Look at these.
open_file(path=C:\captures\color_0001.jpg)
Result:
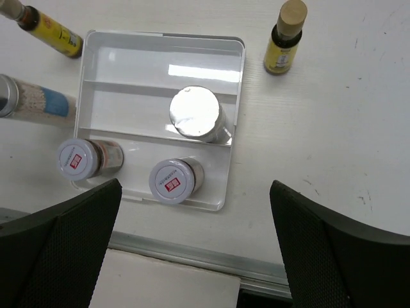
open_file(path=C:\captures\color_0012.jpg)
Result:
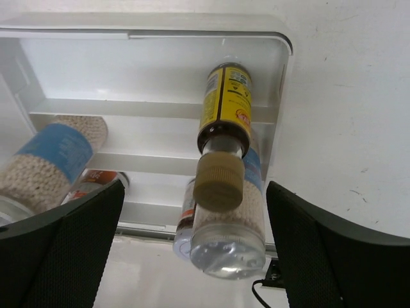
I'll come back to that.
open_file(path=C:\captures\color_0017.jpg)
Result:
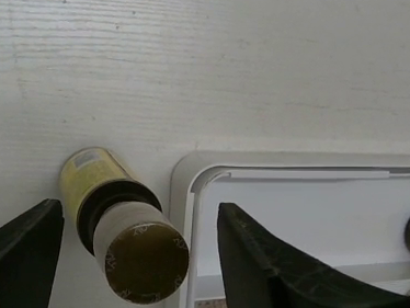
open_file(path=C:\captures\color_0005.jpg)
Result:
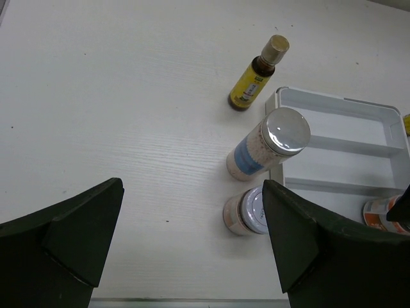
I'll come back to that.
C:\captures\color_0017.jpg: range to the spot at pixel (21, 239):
10.1cm
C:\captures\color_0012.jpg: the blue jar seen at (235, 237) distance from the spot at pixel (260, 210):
4.3cm
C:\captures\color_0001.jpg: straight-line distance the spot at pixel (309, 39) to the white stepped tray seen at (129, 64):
30.7cm
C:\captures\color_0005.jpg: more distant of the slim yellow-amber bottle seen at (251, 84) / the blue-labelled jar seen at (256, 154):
The slim yellow-amber bottle
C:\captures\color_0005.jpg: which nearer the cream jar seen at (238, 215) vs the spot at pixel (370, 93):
The cream jar seen at (238, 215)
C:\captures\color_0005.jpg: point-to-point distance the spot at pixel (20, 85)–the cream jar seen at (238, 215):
38.5cm
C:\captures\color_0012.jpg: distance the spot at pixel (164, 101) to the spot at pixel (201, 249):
16.7cm
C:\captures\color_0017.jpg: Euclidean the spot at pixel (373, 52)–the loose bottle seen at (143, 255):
27.4cm
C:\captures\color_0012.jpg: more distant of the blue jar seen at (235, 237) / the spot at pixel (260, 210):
The spot at pixel (260, 210)
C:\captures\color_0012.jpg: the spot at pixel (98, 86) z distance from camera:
27.6cm
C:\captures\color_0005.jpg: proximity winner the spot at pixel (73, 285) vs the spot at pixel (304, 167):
The spot at pixel (73, 285)
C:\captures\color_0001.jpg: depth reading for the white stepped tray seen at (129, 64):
44.4cm
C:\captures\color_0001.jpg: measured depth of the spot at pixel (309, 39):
40.0cm
